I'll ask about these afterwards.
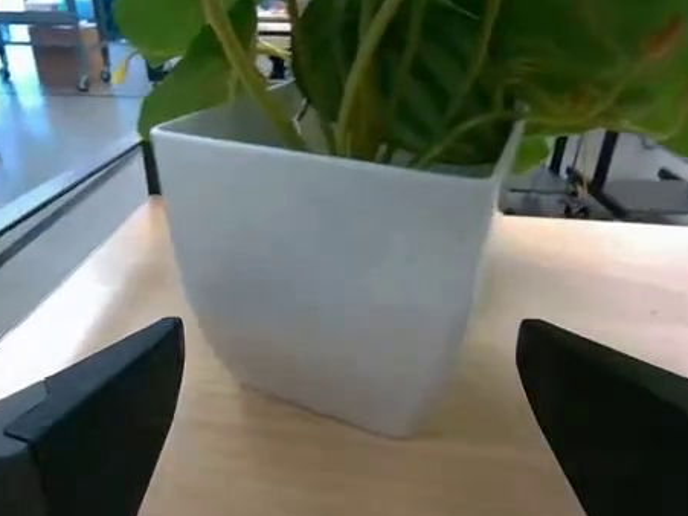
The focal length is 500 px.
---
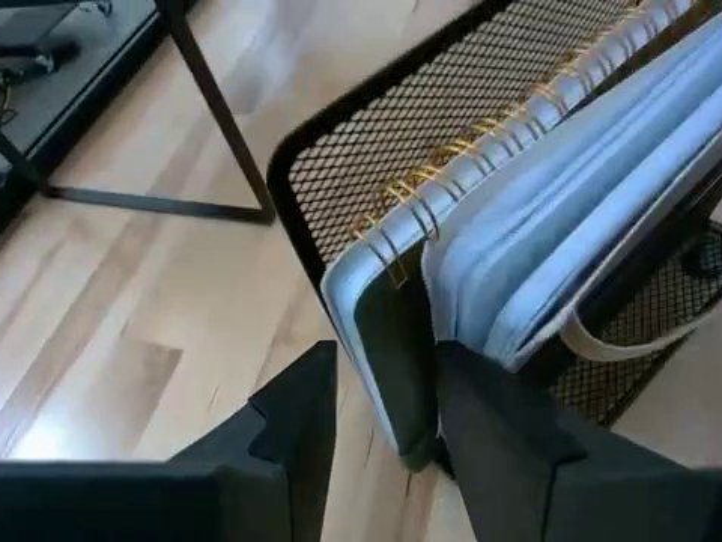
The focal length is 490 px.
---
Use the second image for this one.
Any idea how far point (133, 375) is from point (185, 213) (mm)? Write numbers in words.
one hundred thirteen millimetres
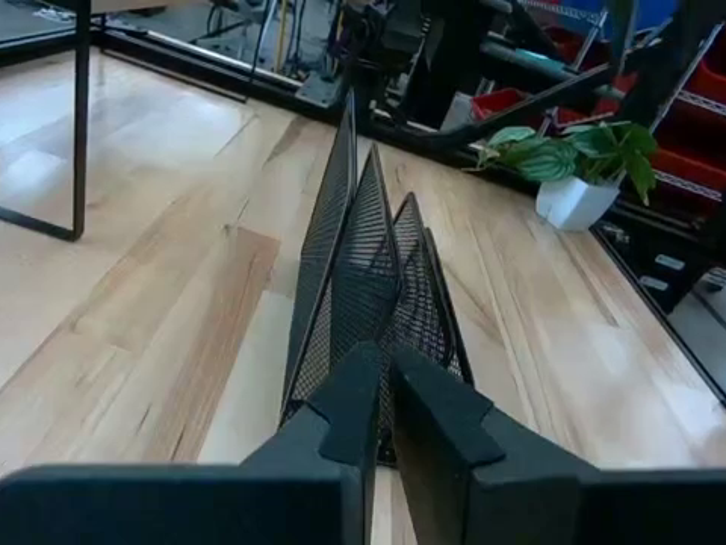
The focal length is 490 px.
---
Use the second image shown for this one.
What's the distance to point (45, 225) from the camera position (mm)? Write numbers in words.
three hundred thirty-eight millimetres
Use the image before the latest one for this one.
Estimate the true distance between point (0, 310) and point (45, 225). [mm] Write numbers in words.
seventy-two millimetres
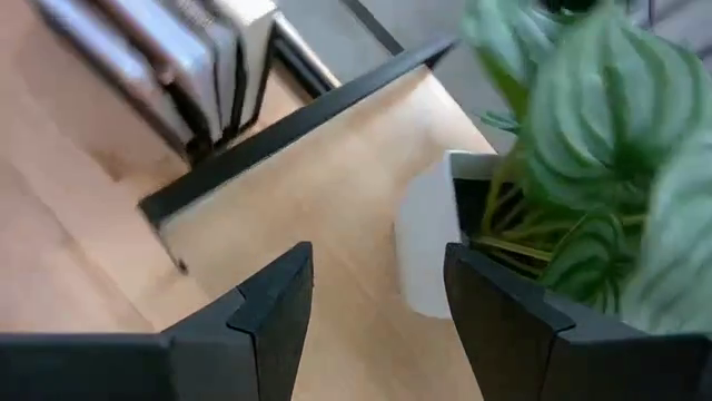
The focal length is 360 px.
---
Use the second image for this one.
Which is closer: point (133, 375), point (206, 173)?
point (133, 375)
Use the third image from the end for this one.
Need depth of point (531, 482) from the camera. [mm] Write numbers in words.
sixty-four millimetres
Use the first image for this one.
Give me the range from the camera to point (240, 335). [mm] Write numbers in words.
one hundred seventeen millimetres
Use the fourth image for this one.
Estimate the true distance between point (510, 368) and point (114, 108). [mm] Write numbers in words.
three hundred fifty-six millimetres
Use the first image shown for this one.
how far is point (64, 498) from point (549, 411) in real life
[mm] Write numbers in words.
eighty-three millimetres
